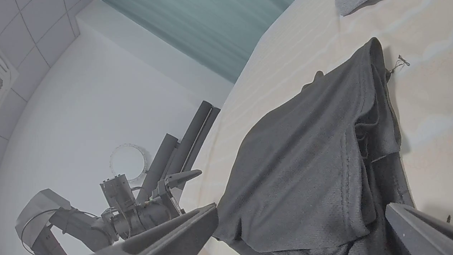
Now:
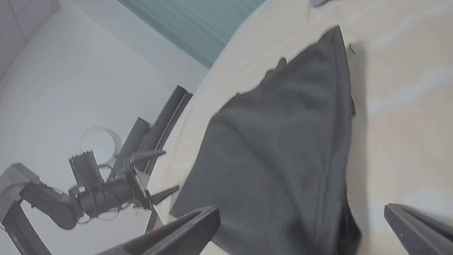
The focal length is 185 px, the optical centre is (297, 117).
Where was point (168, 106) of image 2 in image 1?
[195, 121]
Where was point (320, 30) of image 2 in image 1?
[357, 40]
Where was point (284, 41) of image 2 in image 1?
[317, 52]
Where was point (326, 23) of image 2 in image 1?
[363, 32]
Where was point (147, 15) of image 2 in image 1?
[169, 34]
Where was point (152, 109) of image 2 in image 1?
[179, 125]
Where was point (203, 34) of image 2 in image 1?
[226, 50]
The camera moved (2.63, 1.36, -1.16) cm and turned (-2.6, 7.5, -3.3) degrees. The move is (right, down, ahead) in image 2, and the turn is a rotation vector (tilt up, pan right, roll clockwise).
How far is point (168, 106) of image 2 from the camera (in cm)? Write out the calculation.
Same point in image 1: (195, 121)
Lens distortion: too large to triangulate
Estimated depth ≈ 211.5 cm
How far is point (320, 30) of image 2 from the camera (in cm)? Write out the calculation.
Same point in image 1: (357, 40)
Lens distortion: too large to triangulate
Estimated depth ≈ 27.2 cm
